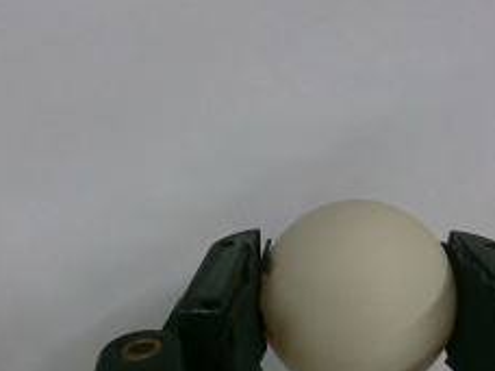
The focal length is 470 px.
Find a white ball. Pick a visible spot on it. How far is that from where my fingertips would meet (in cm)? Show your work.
Where the fingertips would meet: at (350, 285), depth ~ 11.4 cm
White ball: at (357, 298), depth ~ 7.5 cm
Forward = object depth - fingertip depth = 7.5 - 11.4 = -3.9 cm
Right of the fingertips ~ -0.2 cm
Down from the fingertips ~ 0.0 cm
Distance = sqrt(forward**2 + right**2 + down**2) = sqrt((-3.9)**2 + (-0.2)**2 + 0.0**2) = 3.9 cm
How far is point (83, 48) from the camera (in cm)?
21.2
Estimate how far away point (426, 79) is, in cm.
22.1
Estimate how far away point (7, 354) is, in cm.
16.4
